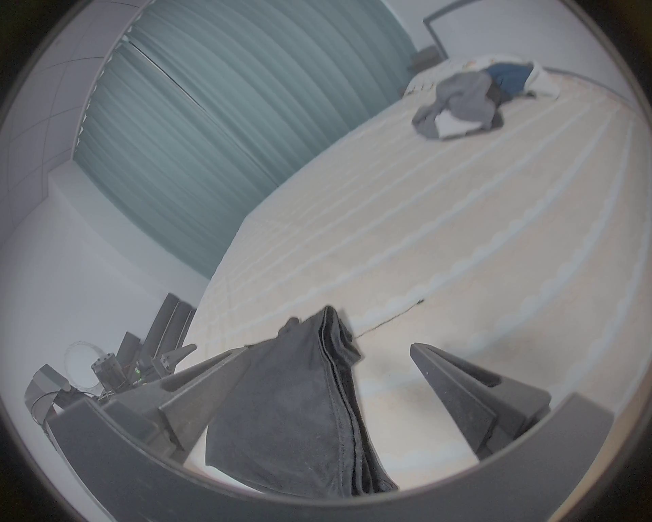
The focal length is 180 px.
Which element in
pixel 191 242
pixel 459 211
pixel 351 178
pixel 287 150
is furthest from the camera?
pixel 191 242

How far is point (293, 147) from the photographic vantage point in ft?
4.247

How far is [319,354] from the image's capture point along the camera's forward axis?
188 mm

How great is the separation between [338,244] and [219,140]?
1.587 meters

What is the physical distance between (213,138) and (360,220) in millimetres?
1619

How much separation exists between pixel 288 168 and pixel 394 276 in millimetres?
1509

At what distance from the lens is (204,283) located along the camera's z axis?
208.1 centimetres

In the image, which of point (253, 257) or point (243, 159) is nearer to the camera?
point (253, 257)

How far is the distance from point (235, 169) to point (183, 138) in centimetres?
58.7

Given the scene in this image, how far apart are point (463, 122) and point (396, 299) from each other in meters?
0.396

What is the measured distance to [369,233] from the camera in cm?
28.8

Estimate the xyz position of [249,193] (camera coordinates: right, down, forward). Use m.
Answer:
(-0.713, -0.639, 1.521)

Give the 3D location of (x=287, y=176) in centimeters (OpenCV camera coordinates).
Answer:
(-33.7, -75.0, 145.8)

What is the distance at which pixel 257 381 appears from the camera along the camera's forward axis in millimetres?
218

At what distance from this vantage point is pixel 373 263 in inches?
9.73

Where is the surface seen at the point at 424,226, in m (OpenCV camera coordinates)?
(0.138, -0.048, 0.224)

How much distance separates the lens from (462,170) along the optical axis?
9.08 inches

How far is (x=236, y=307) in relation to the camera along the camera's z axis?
44.4 cm

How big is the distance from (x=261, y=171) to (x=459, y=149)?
152.2cm

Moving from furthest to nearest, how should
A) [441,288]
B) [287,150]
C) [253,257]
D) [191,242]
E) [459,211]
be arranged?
[191,242] → [287,150] → [253,257] → [459,211] → [441,288]

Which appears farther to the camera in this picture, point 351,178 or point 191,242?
point 191,242

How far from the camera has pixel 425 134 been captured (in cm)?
35.4

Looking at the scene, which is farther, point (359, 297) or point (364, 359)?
point (359, 297)
